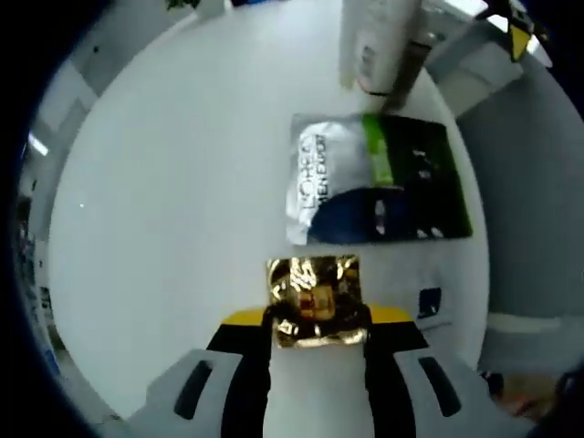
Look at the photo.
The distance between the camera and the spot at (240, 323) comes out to 0.080 m.
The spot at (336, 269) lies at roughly 0.126 m from the camera.
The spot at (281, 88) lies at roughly 0.168 m from the camera.
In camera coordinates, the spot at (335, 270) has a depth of 0.126 m.
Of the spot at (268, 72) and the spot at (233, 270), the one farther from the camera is the spot at (268, 72).
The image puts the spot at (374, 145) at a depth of 0.145 m.
